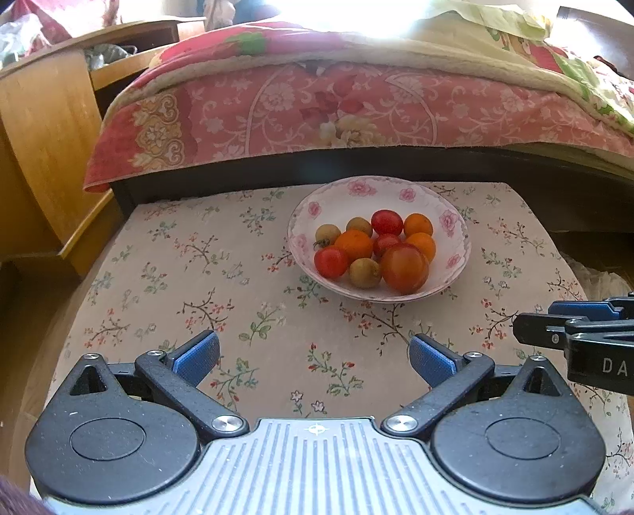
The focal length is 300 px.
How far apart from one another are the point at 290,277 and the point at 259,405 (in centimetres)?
12.8

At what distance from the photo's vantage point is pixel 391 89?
315mm

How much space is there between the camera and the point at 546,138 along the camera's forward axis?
32.7 centimetres

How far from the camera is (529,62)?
0.343m

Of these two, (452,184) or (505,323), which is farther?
(452,184)

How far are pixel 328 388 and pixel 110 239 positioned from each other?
0.867m

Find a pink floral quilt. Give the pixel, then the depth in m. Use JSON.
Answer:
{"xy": [317, 107], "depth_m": 0.330}

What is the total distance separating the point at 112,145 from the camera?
324 mm

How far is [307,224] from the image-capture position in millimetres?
310

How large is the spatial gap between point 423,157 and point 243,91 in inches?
9.91

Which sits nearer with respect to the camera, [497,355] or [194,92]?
[497,355]

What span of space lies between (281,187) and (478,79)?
31.9 cm

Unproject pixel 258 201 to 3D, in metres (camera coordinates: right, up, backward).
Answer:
(-0.076, 0.087, -0.378)

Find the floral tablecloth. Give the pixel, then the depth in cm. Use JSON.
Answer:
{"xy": [198, 258], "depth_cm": 31.2}

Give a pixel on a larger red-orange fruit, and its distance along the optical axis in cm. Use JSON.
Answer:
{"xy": [404, 267], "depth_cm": 23.2}

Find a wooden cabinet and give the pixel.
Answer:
[48, 139]

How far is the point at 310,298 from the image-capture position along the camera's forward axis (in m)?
0.271

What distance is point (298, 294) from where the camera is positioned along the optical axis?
27.5cm

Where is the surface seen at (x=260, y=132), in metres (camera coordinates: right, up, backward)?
(-0.072, 0.174, -0.349)

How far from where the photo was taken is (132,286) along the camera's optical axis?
0.287 metres

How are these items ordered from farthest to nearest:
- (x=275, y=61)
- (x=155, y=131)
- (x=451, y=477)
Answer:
(x=155, y=131)
(x=275, y=61)
(x=451, y=477)
